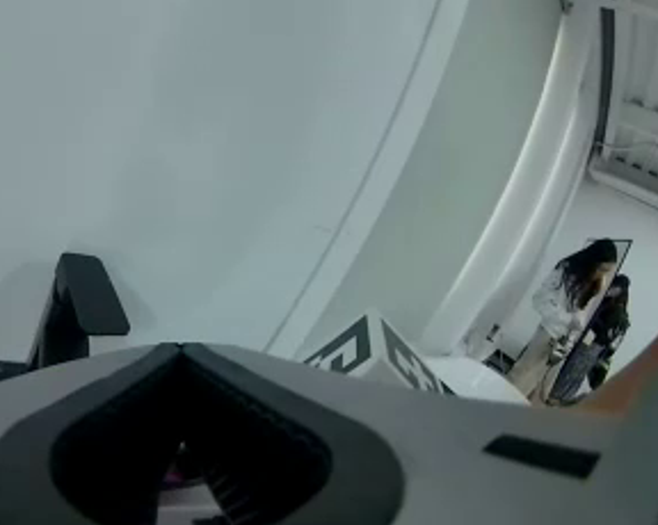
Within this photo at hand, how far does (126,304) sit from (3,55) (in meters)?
0.31

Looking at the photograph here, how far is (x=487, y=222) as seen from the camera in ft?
6.86

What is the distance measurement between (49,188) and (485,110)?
57.28 inches

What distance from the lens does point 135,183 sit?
0.980ft

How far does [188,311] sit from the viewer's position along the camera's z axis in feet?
1.50

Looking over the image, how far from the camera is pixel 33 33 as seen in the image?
0.16 m

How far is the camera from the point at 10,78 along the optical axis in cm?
16.2

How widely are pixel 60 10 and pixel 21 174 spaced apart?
153mm

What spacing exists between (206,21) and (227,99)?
85mm

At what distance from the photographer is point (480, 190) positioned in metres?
1.69

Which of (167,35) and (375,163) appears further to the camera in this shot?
(375,163)

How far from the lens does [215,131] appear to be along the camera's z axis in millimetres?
334

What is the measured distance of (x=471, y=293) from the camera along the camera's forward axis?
2.23m

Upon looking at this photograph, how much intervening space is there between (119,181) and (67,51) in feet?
0.45

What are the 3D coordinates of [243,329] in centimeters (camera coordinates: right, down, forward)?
(-13.4, 11.4, 57.1)

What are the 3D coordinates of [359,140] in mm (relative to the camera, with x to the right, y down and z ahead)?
(53, -179, 521)

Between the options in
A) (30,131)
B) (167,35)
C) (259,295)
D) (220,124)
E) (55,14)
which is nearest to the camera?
(55,14)

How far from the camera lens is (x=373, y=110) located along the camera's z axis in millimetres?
509

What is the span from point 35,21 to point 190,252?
1.009ft

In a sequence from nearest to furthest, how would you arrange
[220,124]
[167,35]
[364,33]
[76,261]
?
1. [167,35]
2. [76,261]
3. [220,124]
4. [364,33]

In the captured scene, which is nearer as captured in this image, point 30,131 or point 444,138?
point 30,131

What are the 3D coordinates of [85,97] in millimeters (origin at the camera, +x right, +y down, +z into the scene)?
(-198, -139, 217)
